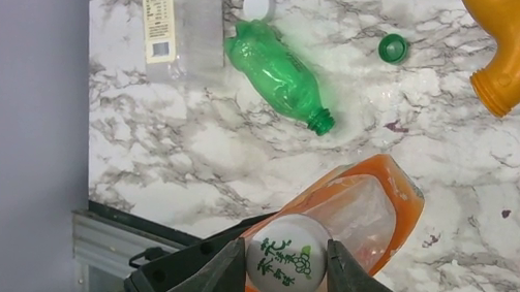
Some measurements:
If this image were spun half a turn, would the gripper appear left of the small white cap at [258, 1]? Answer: Yes.
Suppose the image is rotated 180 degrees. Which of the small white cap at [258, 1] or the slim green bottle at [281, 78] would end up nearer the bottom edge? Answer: The small white cap.
